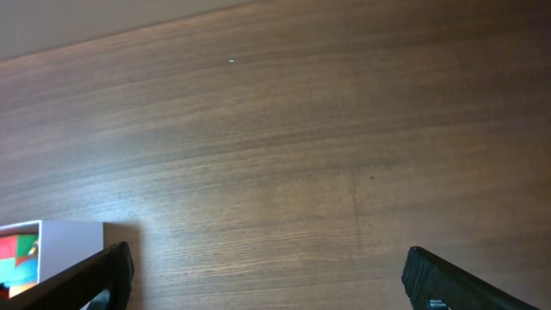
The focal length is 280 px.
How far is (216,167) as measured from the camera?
0.371 metres

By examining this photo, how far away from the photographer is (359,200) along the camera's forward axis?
1.109 feet

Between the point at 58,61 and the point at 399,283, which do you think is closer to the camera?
the point at 399,283

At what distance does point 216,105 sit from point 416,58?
0.282m

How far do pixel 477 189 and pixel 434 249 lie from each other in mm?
88

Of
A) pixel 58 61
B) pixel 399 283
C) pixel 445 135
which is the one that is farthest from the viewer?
pixel 58 61

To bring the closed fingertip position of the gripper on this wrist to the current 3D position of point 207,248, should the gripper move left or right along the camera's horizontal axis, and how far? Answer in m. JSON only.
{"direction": "left", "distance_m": 0.080}

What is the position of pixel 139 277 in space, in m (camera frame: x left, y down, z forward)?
(0.165, 0.154, 0.345)

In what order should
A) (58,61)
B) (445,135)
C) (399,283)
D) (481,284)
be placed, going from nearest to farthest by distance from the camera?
(481,284)
(399,283)
(445,135)
(58,61)

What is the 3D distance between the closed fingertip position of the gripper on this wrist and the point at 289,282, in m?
0.256

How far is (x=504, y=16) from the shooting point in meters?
0.378

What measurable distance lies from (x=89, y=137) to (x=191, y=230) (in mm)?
213

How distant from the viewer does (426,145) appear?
34.6 centimetres

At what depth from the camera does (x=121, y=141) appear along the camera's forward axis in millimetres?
398

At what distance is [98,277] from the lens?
0.076 metres

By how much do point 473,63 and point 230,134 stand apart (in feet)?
1.105

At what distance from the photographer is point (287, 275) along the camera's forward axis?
32.5cm

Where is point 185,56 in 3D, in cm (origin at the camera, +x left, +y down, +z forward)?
(13.3, -14.9, 42.4)

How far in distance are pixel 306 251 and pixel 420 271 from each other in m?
0.258

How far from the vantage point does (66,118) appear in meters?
0.421

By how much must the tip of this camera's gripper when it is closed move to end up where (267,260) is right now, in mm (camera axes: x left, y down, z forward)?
(6, 92, 238)

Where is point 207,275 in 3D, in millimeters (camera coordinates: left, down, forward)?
(78, 146, 336)

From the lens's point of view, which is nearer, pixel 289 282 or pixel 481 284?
pixel 481 284

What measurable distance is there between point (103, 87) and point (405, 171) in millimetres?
449

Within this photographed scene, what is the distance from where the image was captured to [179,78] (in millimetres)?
414

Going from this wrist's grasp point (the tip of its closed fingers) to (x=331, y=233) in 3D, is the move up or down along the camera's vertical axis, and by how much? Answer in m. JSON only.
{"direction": "down", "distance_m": 0.060}
